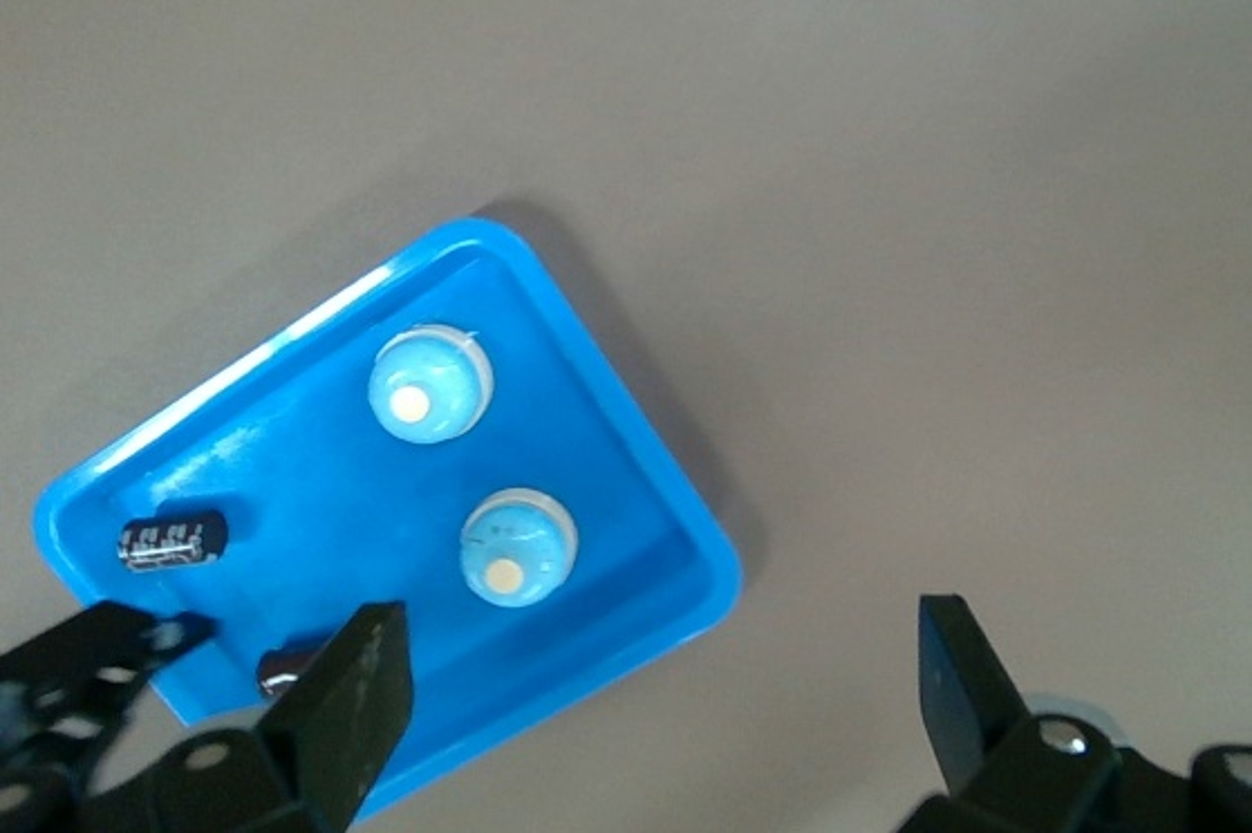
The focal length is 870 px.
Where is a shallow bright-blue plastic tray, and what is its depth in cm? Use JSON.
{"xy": [346, 513], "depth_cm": 49.9}
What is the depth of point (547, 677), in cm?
49.5
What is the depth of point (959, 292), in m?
0.471
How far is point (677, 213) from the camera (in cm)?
46.4
